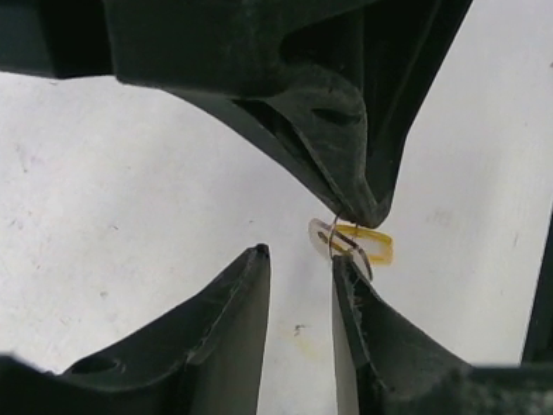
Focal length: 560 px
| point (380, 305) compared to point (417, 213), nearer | point (380, 305) |
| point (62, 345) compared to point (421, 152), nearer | point (62, 345) |
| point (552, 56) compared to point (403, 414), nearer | point (403, 414) |
